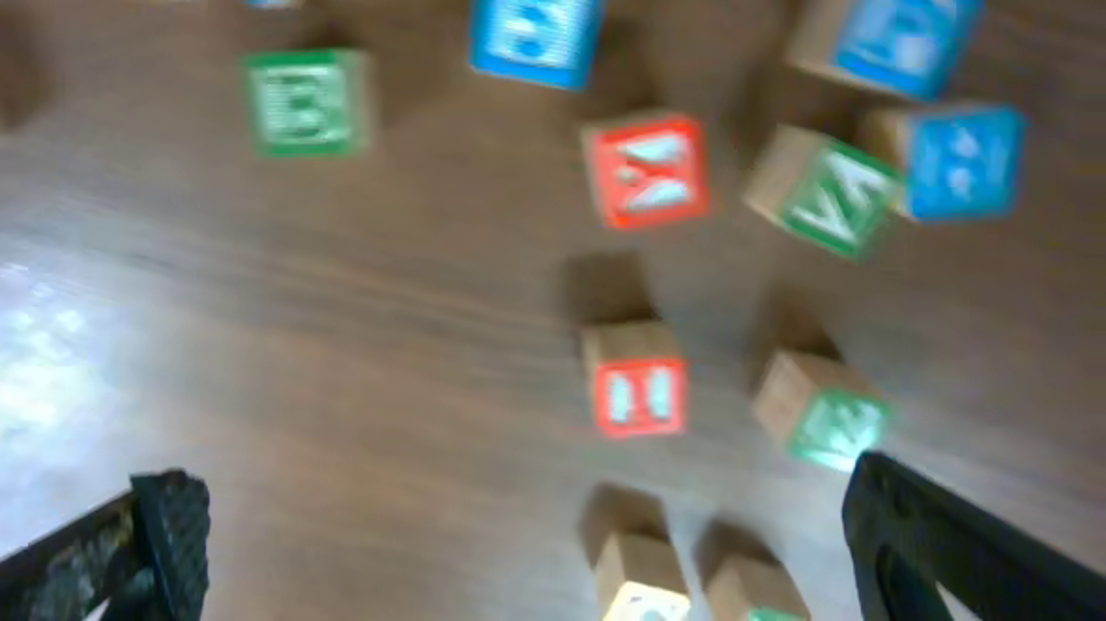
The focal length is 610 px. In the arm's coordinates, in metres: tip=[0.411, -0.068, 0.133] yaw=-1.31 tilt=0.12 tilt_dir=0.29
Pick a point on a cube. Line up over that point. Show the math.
Cube: at (538, 2)
Where the gripper would land: (507, 250)
Gap right in the picture ≈ 0.007 m
Gap up in the picture ≈ 0.082 m
Picture right, in the arm's axes = (cos(yaw), sin(yaw)) = (cos(-1.31), sin(-1.31)) = (0.258, -0.966)
Picture up, in the arm's axes = (-sin(yaw), cos(yaw)) = (0.966, 0.258)
Move = gap right × picture right + gap up × picture up = 0.007 × (0.258, -0.966) + 0.082 × (0.966, 0.258) = (0.081, 0.014) m
Goal = tip + move = (0.411, -0.068) + (0.081, 0.014) = (0.492, -0.054) m
Length of the move = √(0.081² + 0.014²) = 0.082 m
Lined up already (within 0.02 m)? 0.082 ≥ 0.02, so no
